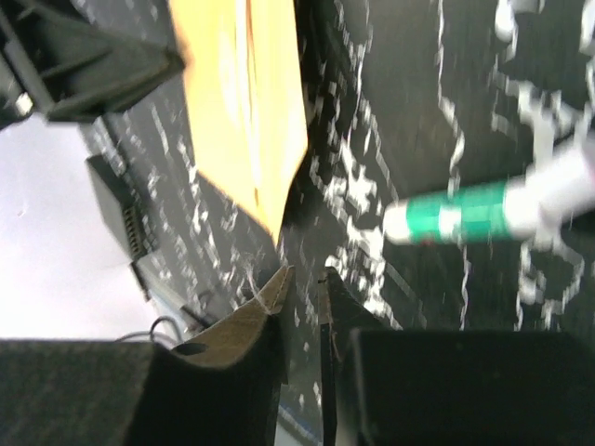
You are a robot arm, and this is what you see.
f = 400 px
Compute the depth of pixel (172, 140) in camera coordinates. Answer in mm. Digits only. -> 396
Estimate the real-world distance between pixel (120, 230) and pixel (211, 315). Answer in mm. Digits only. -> 213
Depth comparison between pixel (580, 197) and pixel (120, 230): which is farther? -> pixel (120, 230)
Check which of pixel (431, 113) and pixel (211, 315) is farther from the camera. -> pixel (211, 315)
